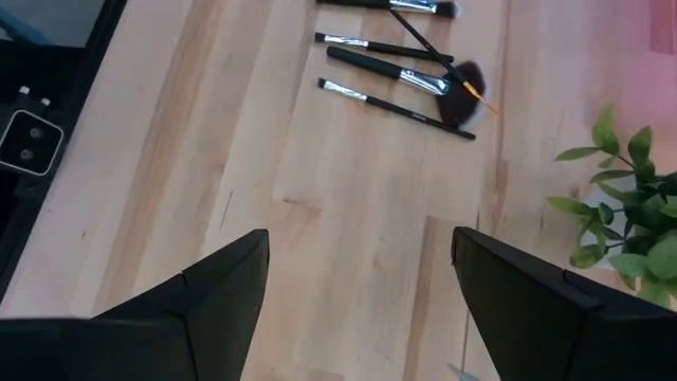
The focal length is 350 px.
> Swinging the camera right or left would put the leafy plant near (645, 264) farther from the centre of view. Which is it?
Left.
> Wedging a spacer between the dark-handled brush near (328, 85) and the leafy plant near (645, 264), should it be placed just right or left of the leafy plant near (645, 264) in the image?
Left.
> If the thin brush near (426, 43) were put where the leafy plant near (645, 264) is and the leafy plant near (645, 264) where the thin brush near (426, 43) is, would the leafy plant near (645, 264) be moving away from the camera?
Yes.
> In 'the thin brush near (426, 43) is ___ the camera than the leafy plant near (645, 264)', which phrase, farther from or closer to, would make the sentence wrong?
Closer to.
